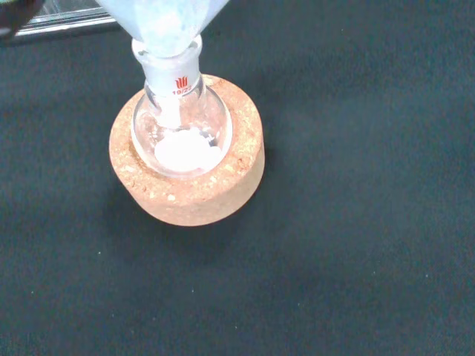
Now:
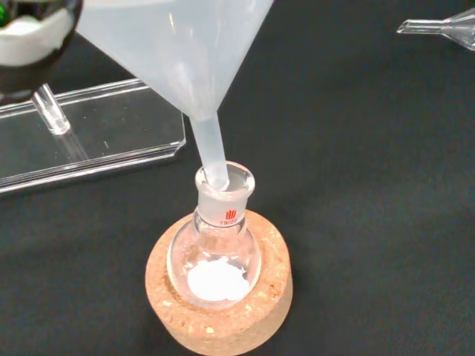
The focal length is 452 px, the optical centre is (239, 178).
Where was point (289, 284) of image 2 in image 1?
[260, 160]
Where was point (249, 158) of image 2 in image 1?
[235, 25]
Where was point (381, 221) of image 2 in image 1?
[367, 103]
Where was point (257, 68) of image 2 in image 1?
out of view
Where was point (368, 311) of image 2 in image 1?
[337, 193]
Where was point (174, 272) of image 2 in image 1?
[138, 139]
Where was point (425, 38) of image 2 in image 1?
out of view
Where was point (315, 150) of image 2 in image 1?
[308, 21]
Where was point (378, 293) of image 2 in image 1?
[351, 176]
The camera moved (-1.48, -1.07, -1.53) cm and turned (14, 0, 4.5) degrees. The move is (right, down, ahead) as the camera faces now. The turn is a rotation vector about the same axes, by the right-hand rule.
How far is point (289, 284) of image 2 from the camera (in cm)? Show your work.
Match in image 1: (260, 160)
Lens distortion: small
Corrected for the turn = (260, 160) rotated by (-14, 0, -4.5) degrees = (263, 270)
Shift in x = 263 − 289 = -26 px
Pixels from centre = 263 − 239 = 24 px
Depth = (focal length × move right − pixels from centre × move ahead) / shift = (452 × (-1.48) − 24 × (-1.53)) / (-26) = (-668.96 − (-36.72)) / (-26) = -632.24 / (-26) = 24.3 cm
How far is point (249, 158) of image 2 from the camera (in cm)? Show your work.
Match in image 1: (235, 25)
Lens distortion: small
Corrected for the turn = (235, 25) rotated by (-14, 0, -4.5) degrees = (228, 141)
Shift in x = 228 − 249 = -21 px
Pixels from centre = 228 − 239 = -11 px
Depth = (focal length × move right − pixels from centre × move ahead) / shift = (452 × (-1.48) − (-11) × (-1.53)) / (-21) = (-668.96 − 16.83) / (-21) = -685.79 / (-21) = 32.7 cm
